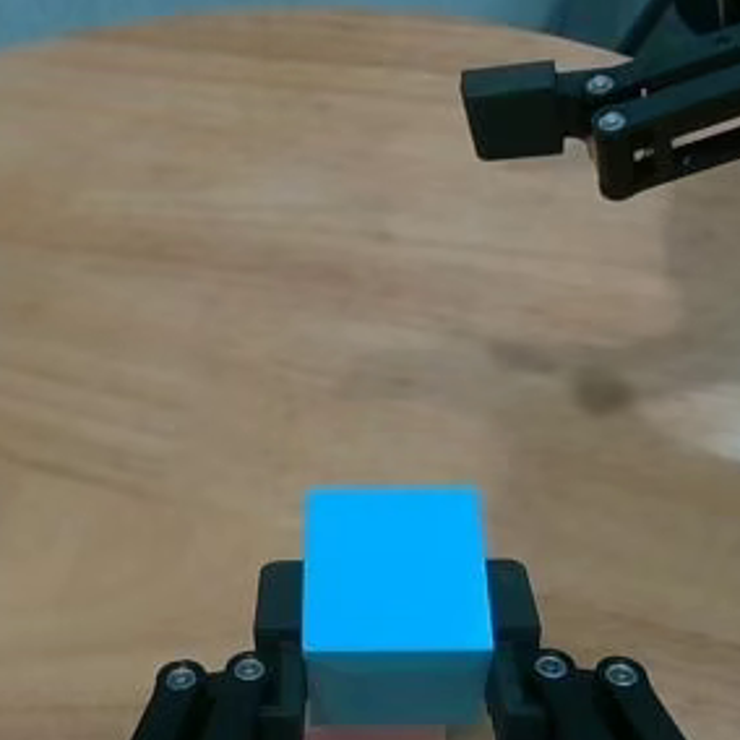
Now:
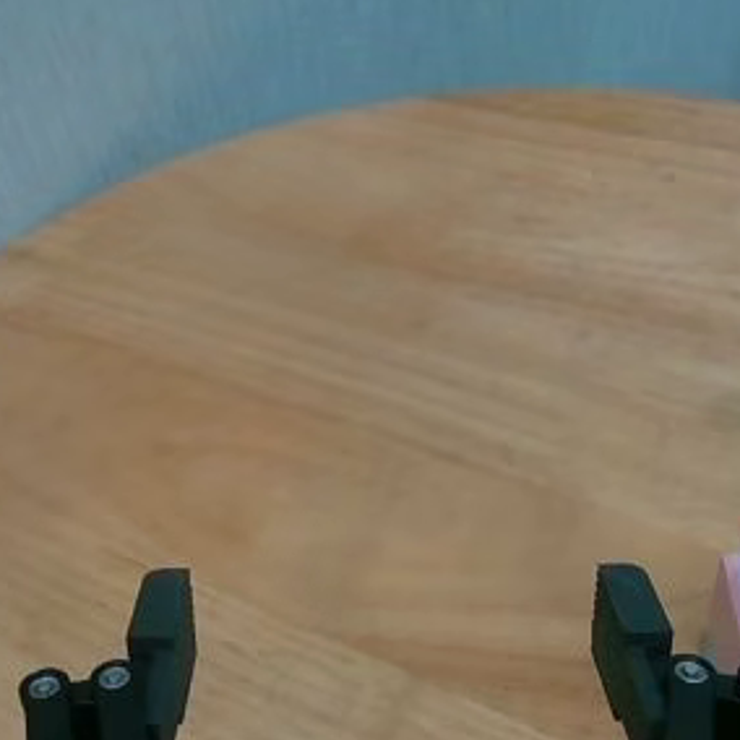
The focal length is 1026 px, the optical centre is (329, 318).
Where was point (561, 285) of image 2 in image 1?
[194, 245]
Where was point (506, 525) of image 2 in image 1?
[111, 545]
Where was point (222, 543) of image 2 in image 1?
out of view
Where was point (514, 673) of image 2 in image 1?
[106, 730]
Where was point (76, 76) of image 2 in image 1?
out of view
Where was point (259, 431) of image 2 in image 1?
out of view
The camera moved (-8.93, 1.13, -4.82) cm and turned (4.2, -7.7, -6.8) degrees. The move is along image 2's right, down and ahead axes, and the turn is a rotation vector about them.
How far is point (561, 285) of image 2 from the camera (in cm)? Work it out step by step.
In image 1: (194, 245)
Lens distortion: small
Without the rotation = (194, 245) rotated by (-4.2, 7.7, 6.8) degrees = (338, 313)
Shift in x = 338 - 561 = -223 px
Pixels from centre = 338 - 329 = 9 px
Depth = (focal length × move right - pixels from centre × move ahead) / shift = (1026 × (-8.93) - 9 × (-4.82)) / (-223) = (-9162.18 - (-43.38)) / (-223) = -9118.8 / (-223) = 40.9 cm
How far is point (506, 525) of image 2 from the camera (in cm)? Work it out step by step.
In image 1: (111, 545)
Lens distortion: small
Without the rotation = (111, 545) rotated by (-4.2, 7.7, 6.8) degrees = (220, 600)
Shift in x = 220 - 506 = -286 px
Pixels from centre = 220 - 329 = -109 px
Depth = (focal length × move right - pixels from centre × move ahead) / shift = (1026 × (-8.93) - (-109) × (-4.82)) / (-286) = (-9162.18 - 525.38) / (-286) = -9687.56 / (-286) = 33.9 cm
